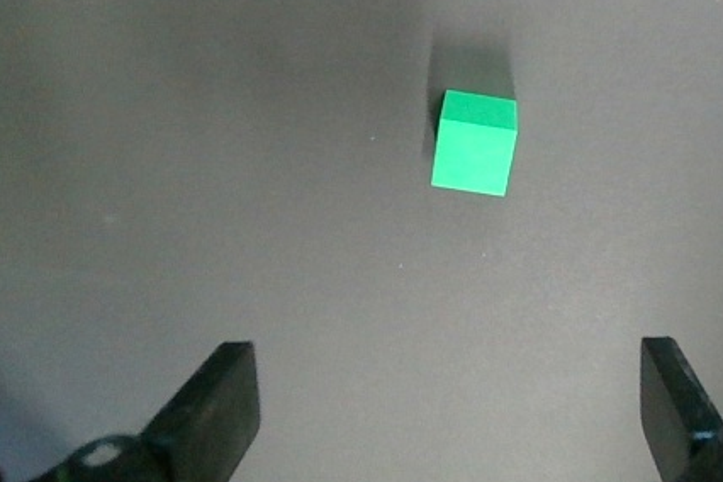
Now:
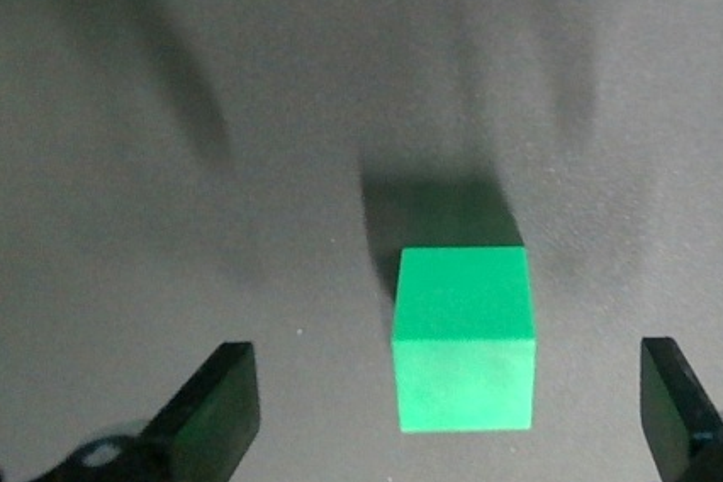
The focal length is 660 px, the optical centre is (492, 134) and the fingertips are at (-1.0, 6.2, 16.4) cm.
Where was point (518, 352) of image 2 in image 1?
[506, 136]
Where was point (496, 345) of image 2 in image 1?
[494, 131]
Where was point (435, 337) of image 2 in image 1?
[462, 121]
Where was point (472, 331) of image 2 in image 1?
[482, 122]
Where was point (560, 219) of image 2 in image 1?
[540, 82]
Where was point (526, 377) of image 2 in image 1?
[508, 156]
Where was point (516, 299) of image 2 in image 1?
[508, 113]
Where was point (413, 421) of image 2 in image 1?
[439, 178]
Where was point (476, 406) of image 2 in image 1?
[477, 173]
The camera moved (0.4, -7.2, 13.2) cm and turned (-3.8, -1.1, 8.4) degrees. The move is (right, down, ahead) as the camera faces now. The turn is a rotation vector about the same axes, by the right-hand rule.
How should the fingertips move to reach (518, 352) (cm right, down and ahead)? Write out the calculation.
In image 1: (506, 136)
Lens distortion: small
Corrected for the turn = (506, 136) rotated by (3.8, 1.1, -8.4) degrees = (516, 89)
Parallax in y = 89 - 352 = -263 px
Pixels from centre = 89 - 134 = -45 px
Depth = (focal length * move down - pixels from centre * move ahead) / parallax = (660 * (-7.2) - (-45) * 13.2) / (-263) = (-4752 - (-594)) / (-263) = -4158 / (-263) = 15.8 cm
Right of the camera = (x - centre x) * depth / focal length = (518 - 492) * 15.8 / 660 = 0.6 cm
Down from the camera = (y - centre y) * depth / focal length = (352 - 134) * 15.8 / 660 = 5.2 cm
Offset = (right, down, depth) - fingertips = (0.6, 5.2, 15.8) - (-1.0, 6.2, 16.4) = (1.6, -1.0, -0.6) cm
Between the fingers? maybe
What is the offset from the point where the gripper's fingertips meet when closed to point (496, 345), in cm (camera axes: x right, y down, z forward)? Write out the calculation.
In image 1: (494, 131)
Lens distortion: small
Corrected for the turn = (494, 131) rotated by (3.8, 1.1, -8.4) degrees = (503, 86)
Parallax in y = 86 - 345 = -259 px
Pixels from centre = 86 - 134 = -48 px
Depth = (focal length * move down - pixels from centre * move ahead) / parallax = (660 * (-7.2) - (-48) * 13.2) / (-259) = (-4752 - (-633.6)) / (-259) = -4118.4 / (-259) = 15.9 cm
Right of the camera = (x - centre x) * depth / focal length = (496 - 492) * 15.9 / 660 = 0.1 cm
Down from the camera = (y - centre y) * depth / focal length = (345 - 134) * 15.9 / 660 = 5.1 cm
Offset = (right, down, depth) - fingertips = (0.1, 5.1, 15.9) - (-1.0, 6.2, 16.4) = (1.1, -1.1, -0.5) cm
Between the fingers? maybe
